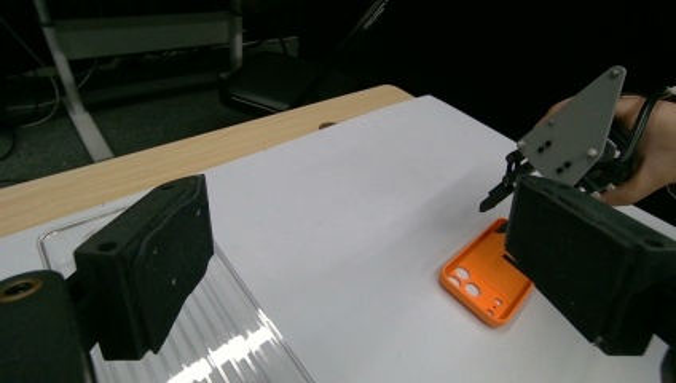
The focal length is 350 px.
- Is pixel x=265, y=323 in excess of 60 centimeters from the lens?
- No
- what depth is pixel x=292, y=246 at
- ~35.9 centimeters
- Give me the range from the camera to pixel x=204, y=53.
- ~214.5 centimeters
- Range to pixel x=635, y=340?
- ~6.7 centimeters
- Need the farther of pixel x=227, y=190 and pixel x=334, y=319 from the camera.
- Pixel x=227, y=190
